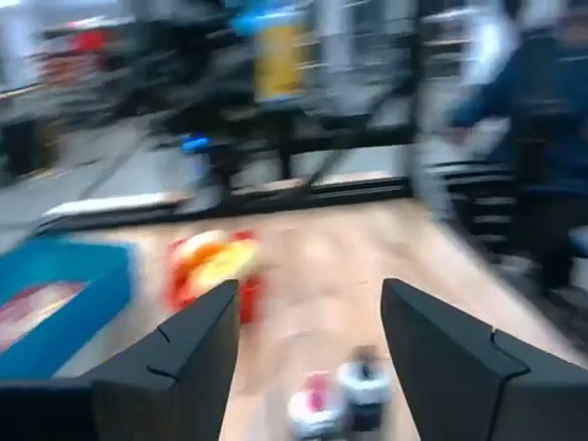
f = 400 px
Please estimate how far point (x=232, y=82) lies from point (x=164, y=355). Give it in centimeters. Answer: It comes to 38 cm.
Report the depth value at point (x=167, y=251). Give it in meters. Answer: That's 0.66 m.
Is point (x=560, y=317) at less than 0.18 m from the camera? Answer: no
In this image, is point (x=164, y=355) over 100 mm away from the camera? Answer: no
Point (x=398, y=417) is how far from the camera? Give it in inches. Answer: Somewhere near 13 in.
